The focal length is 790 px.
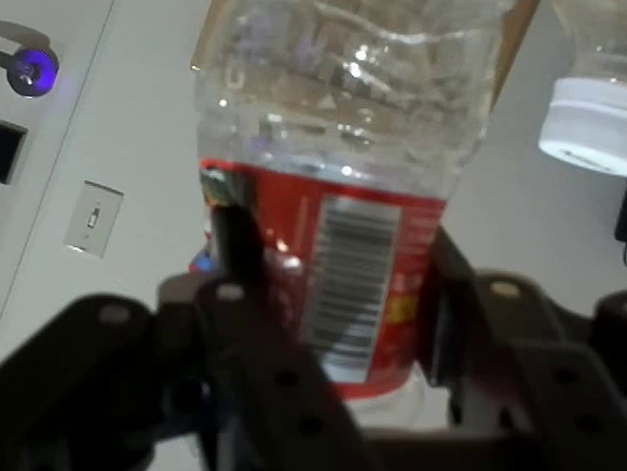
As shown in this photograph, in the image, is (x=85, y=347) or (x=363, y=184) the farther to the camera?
(x=363, y=184)

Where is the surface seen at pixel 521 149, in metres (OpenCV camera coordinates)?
(0.363, -0.155, 1.481)

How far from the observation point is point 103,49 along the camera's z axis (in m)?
1.392

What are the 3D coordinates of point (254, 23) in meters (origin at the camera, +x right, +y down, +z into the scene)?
(-0.011, -0.041, 0.152)

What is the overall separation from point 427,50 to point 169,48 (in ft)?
4.342

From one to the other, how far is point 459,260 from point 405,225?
0.037 feet

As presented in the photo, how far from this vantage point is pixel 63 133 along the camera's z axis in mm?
1395

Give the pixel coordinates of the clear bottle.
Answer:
[363, 76]

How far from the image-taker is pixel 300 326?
0.146m

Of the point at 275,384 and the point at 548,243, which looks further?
the point at 548,243

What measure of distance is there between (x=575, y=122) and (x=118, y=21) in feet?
4.202

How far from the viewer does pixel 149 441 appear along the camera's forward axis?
121 mm

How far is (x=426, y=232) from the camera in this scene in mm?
152

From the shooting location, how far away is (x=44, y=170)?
139.7cm

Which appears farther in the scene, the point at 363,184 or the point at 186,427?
the point at 363,184

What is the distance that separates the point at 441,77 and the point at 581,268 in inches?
55.45

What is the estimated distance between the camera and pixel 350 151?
149 mm

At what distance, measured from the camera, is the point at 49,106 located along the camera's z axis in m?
1.390
